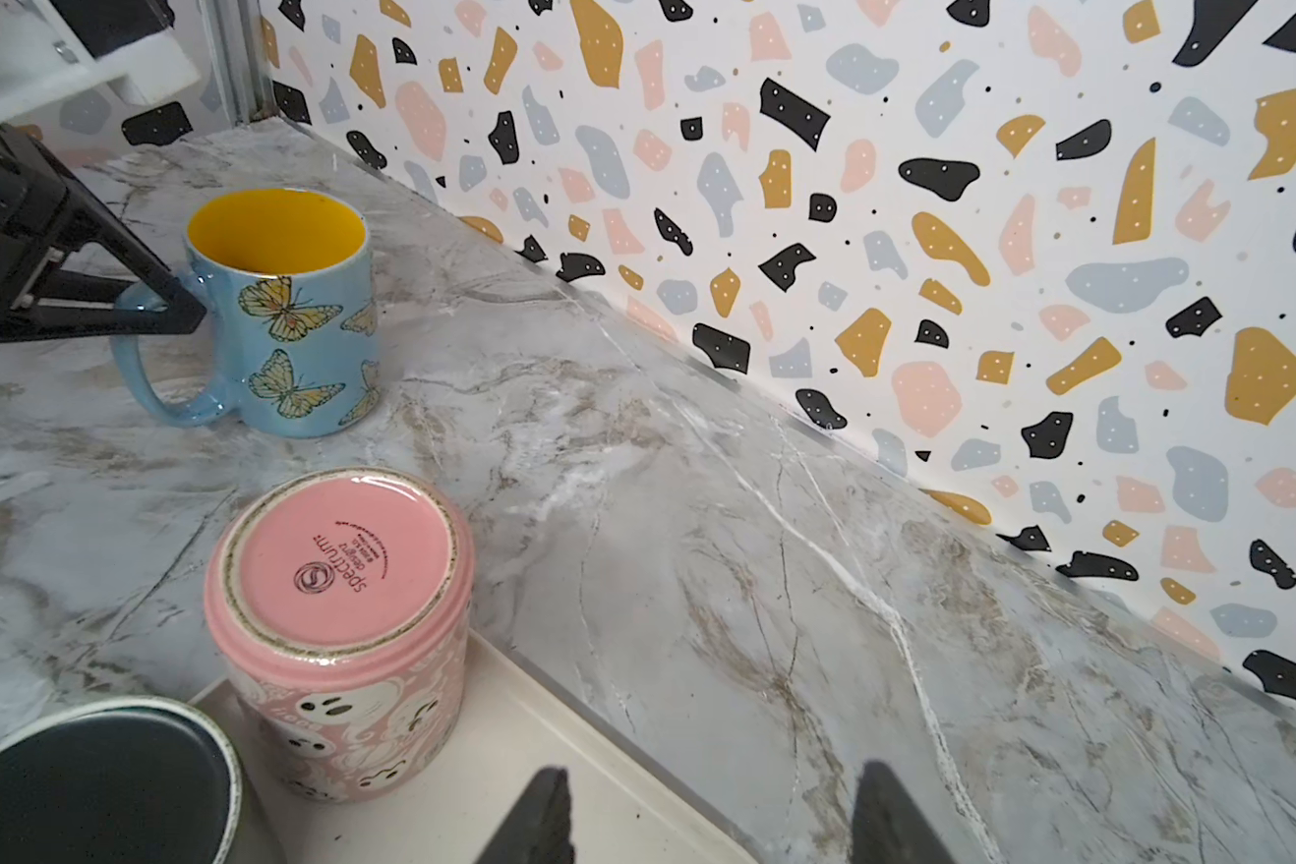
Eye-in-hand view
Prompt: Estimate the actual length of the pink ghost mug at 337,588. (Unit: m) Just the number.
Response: 0.130

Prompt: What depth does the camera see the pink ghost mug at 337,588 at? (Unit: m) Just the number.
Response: 0.233

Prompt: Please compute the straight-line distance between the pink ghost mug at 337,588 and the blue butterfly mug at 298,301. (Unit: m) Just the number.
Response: 0.183

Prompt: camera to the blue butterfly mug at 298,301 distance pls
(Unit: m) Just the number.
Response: 0.348

